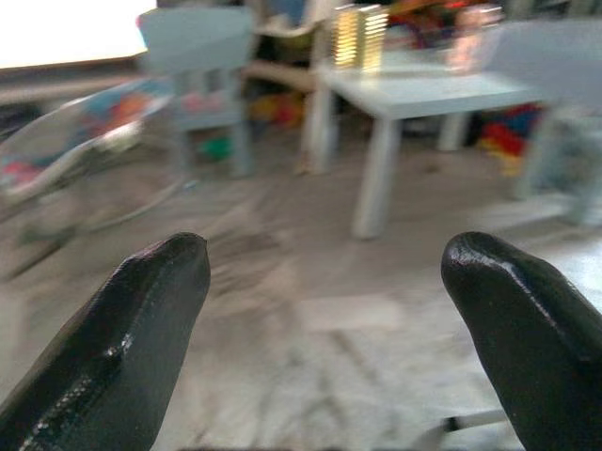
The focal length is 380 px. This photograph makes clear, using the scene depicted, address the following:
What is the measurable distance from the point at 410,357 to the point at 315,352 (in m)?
0.231

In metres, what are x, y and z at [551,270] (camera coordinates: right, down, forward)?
(0.050, 0.009, 0.076)

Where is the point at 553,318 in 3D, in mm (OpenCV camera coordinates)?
(43, 16, 65)

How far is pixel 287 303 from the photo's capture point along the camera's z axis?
104.9 centimetres

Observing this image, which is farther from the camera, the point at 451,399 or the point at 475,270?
the point at 451,399

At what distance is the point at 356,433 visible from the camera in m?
0.807

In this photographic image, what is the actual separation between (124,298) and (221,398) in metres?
0.887

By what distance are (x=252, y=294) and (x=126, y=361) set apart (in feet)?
3.388

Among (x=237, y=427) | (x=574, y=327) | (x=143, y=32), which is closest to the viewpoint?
(x=574, y=327)

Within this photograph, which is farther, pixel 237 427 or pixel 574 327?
pixel 237 427

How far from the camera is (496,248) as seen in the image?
0.086 metres

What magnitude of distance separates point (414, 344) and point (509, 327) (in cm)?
94.9

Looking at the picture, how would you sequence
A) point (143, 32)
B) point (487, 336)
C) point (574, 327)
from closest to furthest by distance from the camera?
point (574, 327)
point (487, 336)
point (143, 32)

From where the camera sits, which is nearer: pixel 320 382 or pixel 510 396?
pixel 510 396

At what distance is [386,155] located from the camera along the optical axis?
1.104 m

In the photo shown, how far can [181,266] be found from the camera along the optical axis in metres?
0.080

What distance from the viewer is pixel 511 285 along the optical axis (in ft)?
0.246

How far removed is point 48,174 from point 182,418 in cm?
82.8

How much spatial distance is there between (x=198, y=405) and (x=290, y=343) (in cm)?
25.0

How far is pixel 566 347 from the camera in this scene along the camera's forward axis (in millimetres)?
62

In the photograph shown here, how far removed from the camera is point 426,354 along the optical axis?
3.055 feet

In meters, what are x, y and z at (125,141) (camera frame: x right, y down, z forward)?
(-0.572, -0.269, 1.230)

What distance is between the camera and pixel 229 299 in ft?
3.472
